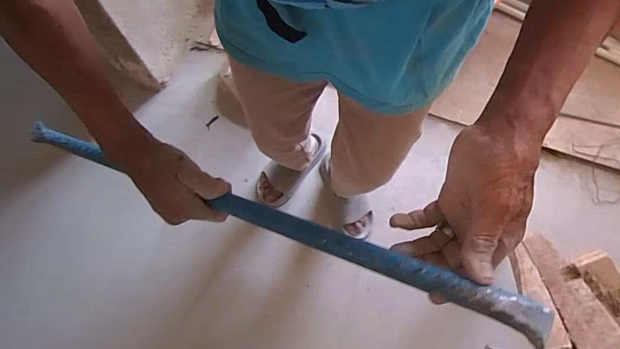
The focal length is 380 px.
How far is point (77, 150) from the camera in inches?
21.26

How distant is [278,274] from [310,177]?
313 mm

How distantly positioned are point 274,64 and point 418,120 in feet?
0.762

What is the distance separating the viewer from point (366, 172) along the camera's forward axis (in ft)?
2.226

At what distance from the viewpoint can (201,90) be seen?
127.1 cm

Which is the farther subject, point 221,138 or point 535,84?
point 221,138

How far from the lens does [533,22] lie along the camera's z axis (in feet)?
1.066

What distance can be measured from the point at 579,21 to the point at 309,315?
967 mm

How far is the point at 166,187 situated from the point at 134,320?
864 millimetres

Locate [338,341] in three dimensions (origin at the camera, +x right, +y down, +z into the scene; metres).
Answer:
(0.080, 0.469, 1.046)

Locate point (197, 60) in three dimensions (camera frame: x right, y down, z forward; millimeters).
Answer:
(-381, -386, 1293)

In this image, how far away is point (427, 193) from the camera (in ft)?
3.931

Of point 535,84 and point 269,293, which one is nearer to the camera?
point 535,84

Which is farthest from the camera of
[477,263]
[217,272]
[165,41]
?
[165,41]

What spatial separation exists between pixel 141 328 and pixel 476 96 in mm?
1239

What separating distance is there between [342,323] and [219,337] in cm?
34.6

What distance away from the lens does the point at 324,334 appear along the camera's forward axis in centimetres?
105.4

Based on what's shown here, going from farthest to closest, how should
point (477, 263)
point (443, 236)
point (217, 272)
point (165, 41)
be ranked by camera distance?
point (165, 41) > point (217, 272) > point (443, 236) > point (477, 263)

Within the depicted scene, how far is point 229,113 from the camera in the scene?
125.3 cm

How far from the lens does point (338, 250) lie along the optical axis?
0.327 metres

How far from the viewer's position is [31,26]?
34.4 cm

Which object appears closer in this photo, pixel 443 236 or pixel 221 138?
pixel 443 236

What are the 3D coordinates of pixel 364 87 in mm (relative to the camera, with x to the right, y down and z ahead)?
(69, -111, 481)
